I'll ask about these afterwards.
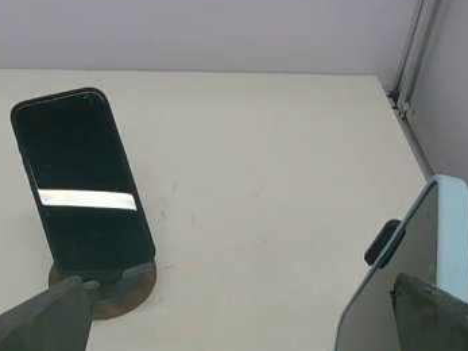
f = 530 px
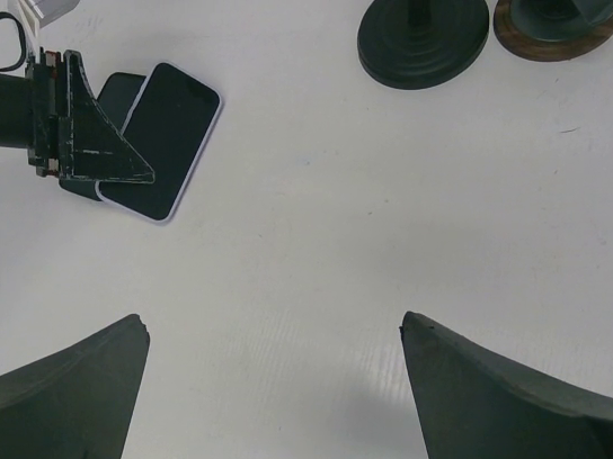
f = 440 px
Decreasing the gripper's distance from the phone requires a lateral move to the left.
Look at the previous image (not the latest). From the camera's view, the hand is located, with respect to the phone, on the right.
